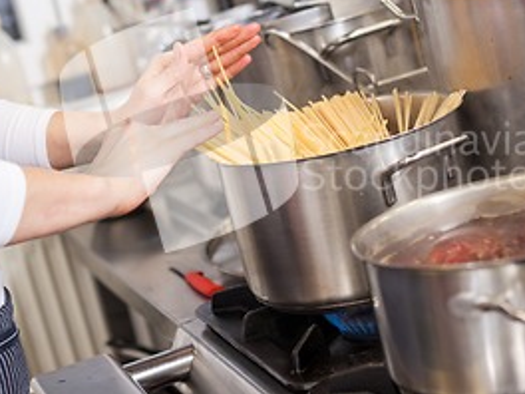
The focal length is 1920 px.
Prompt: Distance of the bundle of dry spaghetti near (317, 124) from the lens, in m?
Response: approximately 2.149m

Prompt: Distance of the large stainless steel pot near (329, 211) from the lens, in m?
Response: approximately 1.957m

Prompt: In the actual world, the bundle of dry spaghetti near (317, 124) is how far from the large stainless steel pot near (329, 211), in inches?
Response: approximately 8.4in

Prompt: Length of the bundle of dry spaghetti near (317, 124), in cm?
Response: approximately 28.4cm

